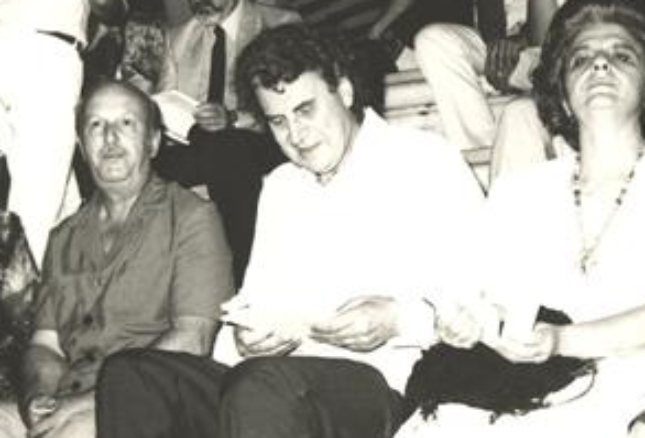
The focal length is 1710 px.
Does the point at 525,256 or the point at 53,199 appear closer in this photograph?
the point at 525,256

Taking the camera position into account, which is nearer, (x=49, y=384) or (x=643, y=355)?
(x=643, y=355)

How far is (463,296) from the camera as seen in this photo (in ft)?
11.1

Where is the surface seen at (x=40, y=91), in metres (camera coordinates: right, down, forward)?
(-0.75, -0.34, 4.49)

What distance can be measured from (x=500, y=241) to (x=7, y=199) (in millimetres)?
1475

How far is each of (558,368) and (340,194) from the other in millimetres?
689

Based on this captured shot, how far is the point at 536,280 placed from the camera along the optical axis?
3.37m

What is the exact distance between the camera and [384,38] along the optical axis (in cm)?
417

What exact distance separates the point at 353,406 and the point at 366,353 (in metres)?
0.16

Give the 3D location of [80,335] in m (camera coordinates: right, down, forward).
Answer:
(-0.55, 0.27, 3.87)

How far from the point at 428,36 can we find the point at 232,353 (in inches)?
38.2

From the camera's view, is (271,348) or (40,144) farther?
(40,144)

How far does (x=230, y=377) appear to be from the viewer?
335 centimetres

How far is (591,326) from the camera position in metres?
3.23

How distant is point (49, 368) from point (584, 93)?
1362 millimetres

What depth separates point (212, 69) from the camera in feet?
14.0

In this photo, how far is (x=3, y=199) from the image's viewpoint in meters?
4.33

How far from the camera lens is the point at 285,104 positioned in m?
3.69

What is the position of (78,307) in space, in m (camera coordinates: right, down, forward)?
(-0.56, 0.20, 3.91)

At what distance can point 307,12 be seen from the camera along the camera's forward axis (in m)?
4.24

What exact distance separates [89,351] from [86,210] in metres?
0.36
